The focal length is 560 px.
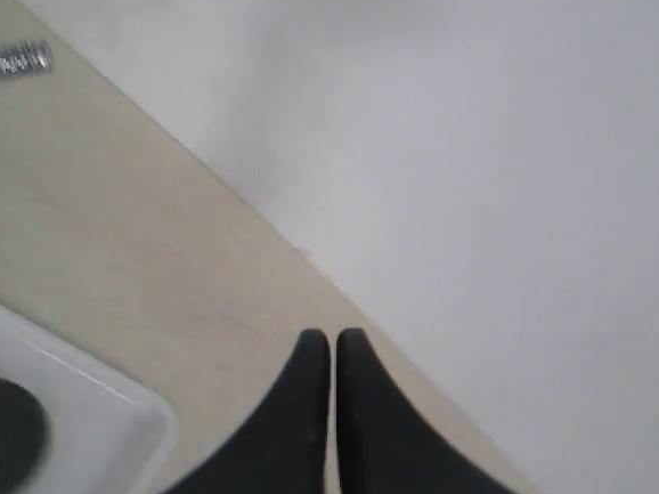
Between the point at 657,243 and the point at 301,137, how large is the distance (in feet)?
1.14

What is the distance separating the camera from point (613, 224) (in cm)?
47.2

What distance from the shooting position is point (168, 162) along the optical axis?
66.3 cm

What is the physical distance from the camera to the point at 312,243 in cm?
64.0

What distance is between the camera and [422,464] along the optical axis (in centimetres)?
7.0

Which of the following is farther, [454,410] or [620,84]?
[454,410]

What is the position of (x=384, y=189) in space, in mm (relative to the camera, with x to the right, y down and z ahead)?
(56, -58, 570)

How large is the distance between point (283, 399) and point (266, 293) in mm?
507

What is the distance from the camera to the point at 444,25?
0.48 metres

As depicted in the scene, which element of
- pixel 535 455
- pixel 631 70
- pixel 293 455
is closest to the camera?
pixel 293 455

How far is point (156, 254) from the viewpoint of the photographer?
0.55 m

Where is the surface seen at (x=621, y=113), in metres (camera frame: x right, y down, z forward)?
(0.230, -0.105, 0.437)

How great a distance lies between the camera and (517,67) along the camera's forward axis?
1.518 feet

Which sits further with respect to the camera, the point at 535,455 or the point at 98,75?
the point at 98,75

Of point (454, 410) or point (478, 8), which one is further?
point (454, 410)

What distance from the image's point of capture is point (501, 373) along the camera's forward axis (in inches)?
22.79

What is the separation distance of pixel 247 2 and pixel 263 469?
1.884ft

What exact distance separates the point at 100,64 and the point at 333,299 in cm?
41.5

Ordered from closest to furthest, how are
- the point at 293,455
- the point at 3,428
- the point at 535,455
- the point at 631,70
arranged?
the point at 293,455
the point at 3,428
the point at 631,70
the point at 535,455

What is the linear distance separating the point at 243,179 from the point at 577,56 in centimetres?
37.7

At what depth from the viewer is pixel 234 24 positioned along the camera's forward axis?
0.59 meters

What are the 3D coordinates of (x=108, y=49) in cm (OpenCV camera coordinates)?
(-27.0, -24.2, 68.8)

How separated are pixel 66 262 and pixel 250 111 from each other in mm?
247
